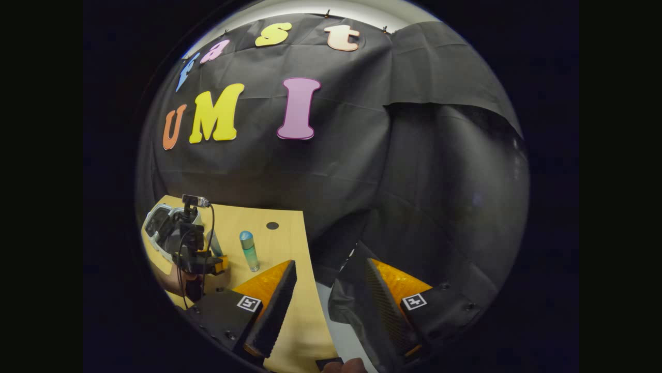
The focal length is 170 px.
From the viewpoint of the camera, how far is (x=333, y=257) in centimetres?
115.4

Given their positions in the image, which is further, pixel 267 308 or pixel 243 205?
pixel 243 205

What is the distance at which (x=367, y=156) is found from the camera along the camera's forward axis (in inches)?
33.09

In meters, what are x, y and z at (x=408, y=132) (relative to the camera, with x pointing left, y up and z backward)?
(-0.384, 0.372, -0.684)

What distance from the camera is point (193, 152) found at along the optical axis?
62.6 centimetres

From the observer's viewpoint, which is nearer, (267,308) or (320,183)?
(267,308)

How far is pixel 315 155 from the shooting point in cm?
79.3

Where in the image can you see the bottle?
(249,250)

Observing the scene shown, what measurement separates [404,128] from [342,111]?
1.042 ft

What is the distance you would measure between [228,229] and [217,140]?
18.92 inches

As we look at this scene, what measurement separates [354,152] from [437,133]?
0.429 m

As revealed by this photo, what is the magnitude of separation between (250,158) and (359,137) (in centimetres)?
54.9

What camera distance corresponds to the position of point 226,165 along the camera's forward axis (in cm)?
71.1

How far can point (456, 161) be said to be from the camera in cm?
47.9

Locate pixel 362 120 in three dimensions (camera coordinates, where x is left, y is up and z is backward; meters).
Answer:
(-0.176, 0.466, -0.758)

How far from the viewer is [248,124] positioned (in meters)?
0.649

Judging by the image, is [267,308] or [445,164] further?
[445,164]

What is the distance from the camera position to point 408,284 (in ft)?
0.306
